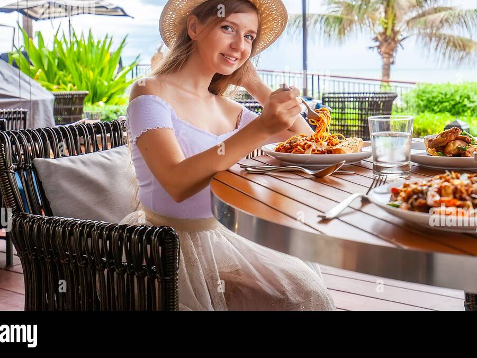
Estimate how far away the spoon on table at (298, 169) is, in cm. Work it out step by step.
Opposite edges: (241, 167), (343, 165)
Real size ~ 25.9 cm
Apparent size = sqrt((343 - 241)**2 + (167 - 165)**2) = 102 px
Focal length ~ 560 px
Distance from the camera = focal length * real size / apparent size = 560 * 25.9 / 102 = 142.2 cm
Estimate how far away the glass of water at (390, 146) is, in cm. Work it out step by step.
Opposite edges: (390, 115), (390, 177)
Real size ~ 14.2 cm
Apparent size = 177 - 115 = 62 px
Distance from the camera = focal length * real size / apparent size = 560 * 14.2 / 62 = 128.3 cm
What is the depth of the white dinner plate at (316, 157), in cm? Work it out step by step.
Opposite edges: (262, 151), (371, 155)
Real size ~ 29.1 cm
Apparent size = sqrt((371 - 262)**2 + (155 - 151)**2) = 109 px
Distance from the camera = focal length * real size / apparent size = 560 * 29.1 / 109 = 149.5 cm
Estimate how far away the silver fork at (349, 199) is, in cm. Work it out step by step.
Opposite edges: (324, 221), (386, 178)
Real size ~ 13.3 cm
Apparent size = sqrt((386 - 324)**2 + (221 - 178)**2) = 75 px
Distance from the camera = focal length * real size / apparent size = 560 * 13.3 / 75 = 99.3 cm
